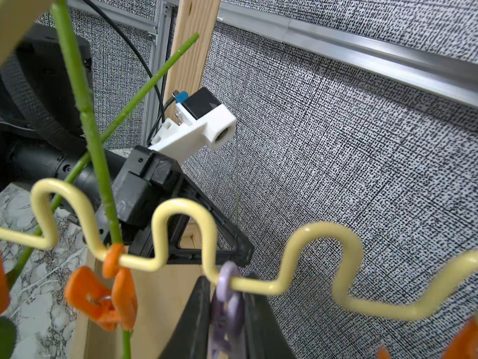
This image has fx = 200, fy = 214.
Operator: How far to the side of the end effector does the purple clip seen at (225,323) lie?
Robot: Left 0.1 cm
